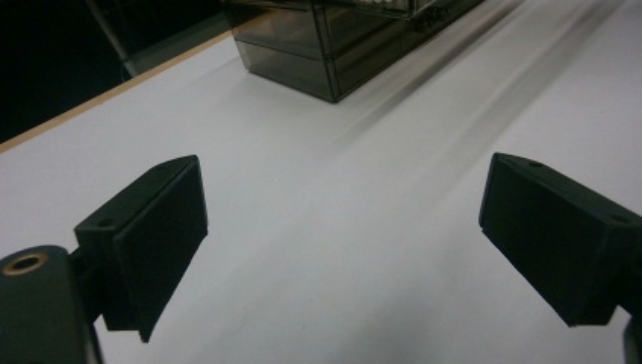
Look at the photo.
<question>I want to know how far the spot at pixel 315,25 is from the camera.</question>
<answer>Approximately 8.4 inches.</answer>
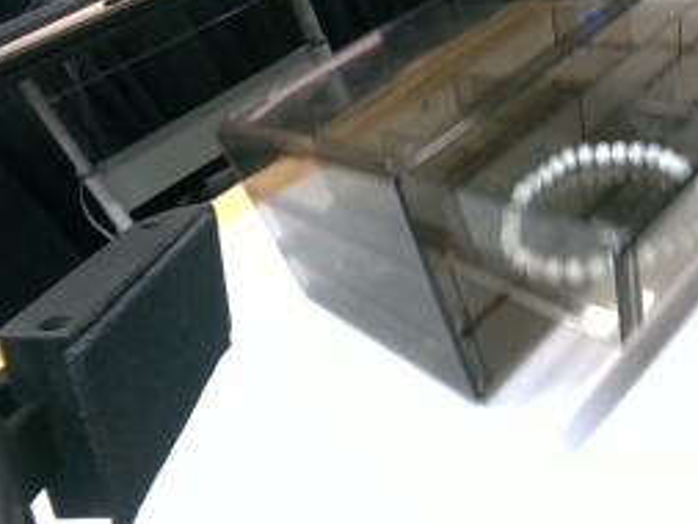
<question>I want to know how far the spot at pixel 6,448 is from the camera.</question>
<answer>Approximately 2.4 inches.</answer>
